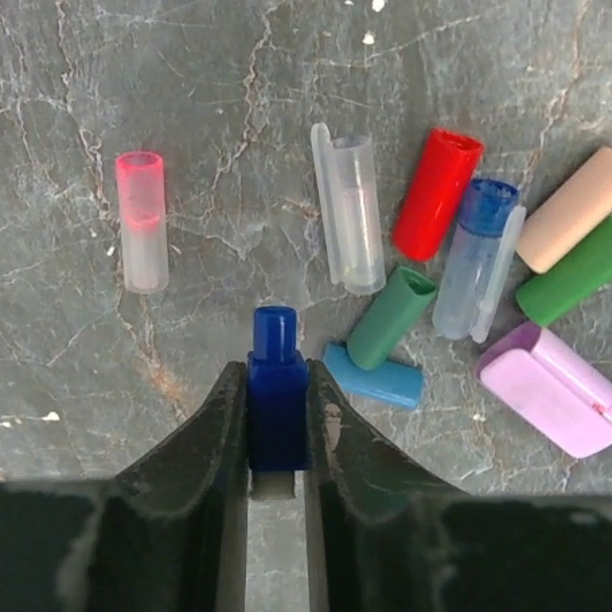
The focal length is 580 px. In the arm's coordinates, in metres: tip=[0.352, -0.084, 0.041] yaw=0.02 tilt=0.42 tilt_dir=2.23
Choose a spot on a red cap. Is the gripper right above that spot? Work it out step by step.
Red cap: at (453, 152)
Going straight down, the gripper lands at: (304, 311)
Error right in the image ≈ 0.036 m
Error up in the image ≈ 0.054 m
Image right, in the arm's axes = (cos(yaw), sin(yaw)) = (cos(0.02), sin(0.02)) = (1.000, 0.020)
Image up, in the arm's axes = (-sin(yaw), cos(yaw)) = (-0.020, 1.000)
Move = error right × image right + error up × image up = 0.036 × (1.000, 0.020) + 0.054 × (-0.020, 1.000) = (0.035, 0.055) m
Goal = tip + move = (0.352, -0.084) + (0.035, 0.055) = (0.387, -0.029) m
Length of the move = √(0.035² + 0.055²) = 0.065 m
Lined up (within 0.02 m)? 0.065 ≥ 0.02, so no
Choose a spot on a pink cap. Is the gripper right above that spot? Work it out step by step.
Pink cap: at (536, 374)
Going straight down, the gripper lands at: (304, 311)
Error right in the image ≈ 0.064 m
Error up in the image ≈ 0.000 m
Image right, in the arm's axes = (cos(yaw), sin(yaw)) = (cos(0.02), sin(0.02)) = (1.000, 0.020)
Image up, in the arm's axes = (-sin(yaw), cos(yaw)) = (-0.020, 1.000)
Move = error right × image right + error up × image up = 0.064 × (1.000, 0.020) + 0.000 × (-0.020, 1.000) = (0.064, 0.001) m
Goal = tip + move = (0.352, -0.084) + (0.064, 0.001) = (0.416, -0.083) m
Length of the move = √(0.064² + 0.001²) = 0.064 m
Lined up (within 0.02 m)? 0.064 ≥ 0.02, so no
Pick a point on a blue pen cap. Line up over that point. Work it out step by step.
Blue pen cap: at (488, 203)
Going straight down, the gripper lands at: (304, 311)
Error right in the image ≈ 0.045 m
Error up in the image ≈ 0.043 m
Image right, in the arm's axes = (cos(yaw), sin(yaw)) = (cos(0.02), sin(0.02)) = (1.000, 0.020)
Image up, in the arm's axes = (-sin(yaw), cos(yaw)) = (-0.020, 1.000)
Move = error right × image right + error up × image up = 0.045 × (1.000, 0.020) + 0.043 × (-0.020, 1.000) = (0.044, 0.044) m
Goal = tip + move = (0.352, -0.084) + (0.044, 0.044) = (0.396, -0.040) m
Length of the move = √(0.044² + 0.044²) = 0.062 m
Lined up to begin with (within 0.02 m)? 0.062 ≥ 0.02, so no
